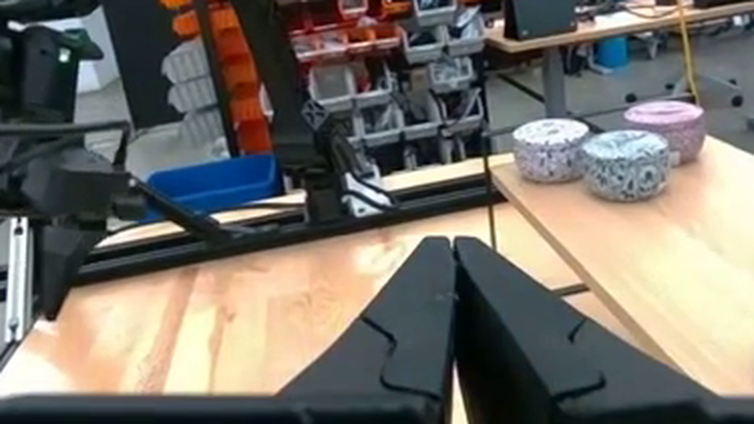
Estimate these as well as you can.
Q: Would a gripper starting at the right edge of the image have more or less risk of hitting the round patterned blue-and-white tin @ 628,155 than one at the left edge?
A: more
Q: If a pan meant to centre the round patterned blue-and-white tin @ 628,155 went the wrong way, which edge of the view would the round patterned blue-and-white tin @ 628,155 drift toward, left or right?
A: right
